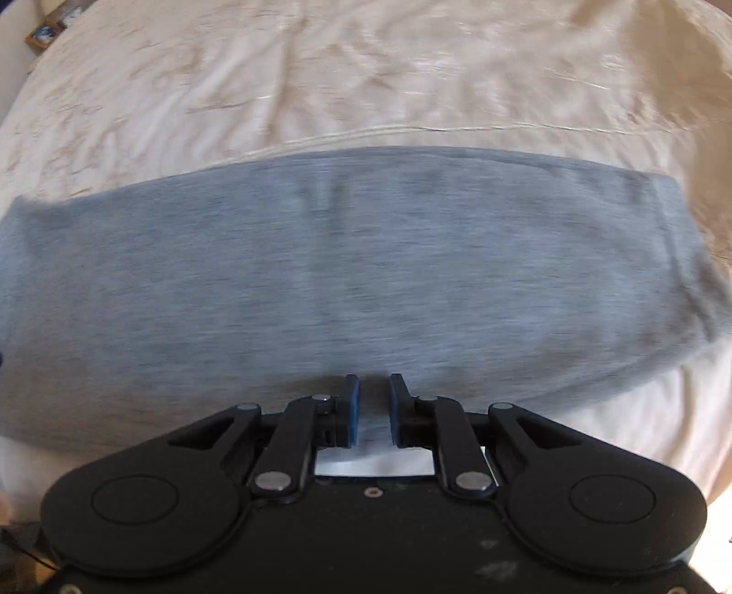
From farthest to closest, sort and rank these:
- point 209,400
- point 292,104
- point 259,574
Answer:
point 292,104, point 209,400, point 259,574

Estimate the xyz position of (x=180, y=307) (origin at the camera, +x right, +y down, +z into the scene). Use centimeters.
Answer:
(-11.1, 0.3, 17.2)

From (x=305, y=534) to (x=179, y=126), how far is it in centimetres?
30.4

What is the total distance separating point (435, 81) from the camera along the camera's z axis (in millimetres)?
225

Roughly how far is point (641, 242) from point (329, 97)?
0.791ft

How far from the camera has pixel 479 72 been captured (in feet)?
0.753

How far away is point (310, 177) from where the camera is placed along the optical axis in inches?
7.69

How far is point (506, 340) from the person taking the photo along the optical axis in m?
0.161

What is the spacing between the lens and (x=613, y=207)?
0.183m

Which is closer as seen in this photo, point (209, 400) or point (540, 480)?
point (540, 480)

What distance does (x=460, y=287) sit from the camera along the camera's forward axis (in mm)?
169

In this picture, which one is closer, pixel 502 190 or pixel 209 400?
pixel 209 400

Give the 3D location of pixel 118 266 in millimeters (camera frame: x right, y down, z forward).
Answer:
(-174, -24, 183)

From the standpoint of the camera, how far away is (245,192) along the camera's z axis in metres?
0.194

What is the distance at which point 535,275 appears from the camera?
0.558ft

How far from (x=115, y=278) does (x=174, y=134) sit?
5.17 inches

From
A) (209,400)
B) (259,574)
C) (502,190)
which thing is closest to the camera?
(259,574)

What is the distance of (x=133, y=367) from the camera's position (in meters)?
0.162

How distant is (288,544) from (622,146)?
12.09 inches

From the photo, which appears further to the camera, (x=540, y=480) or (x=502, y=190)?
(x=502, y=190)

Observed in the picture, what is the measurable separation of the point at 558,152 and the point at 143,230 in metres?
0.291

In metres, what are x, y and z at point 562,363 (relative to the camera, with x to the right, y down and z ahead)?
(0.095, 0.032, 0.156)

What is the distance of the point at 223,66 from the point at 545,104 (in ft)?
0.963
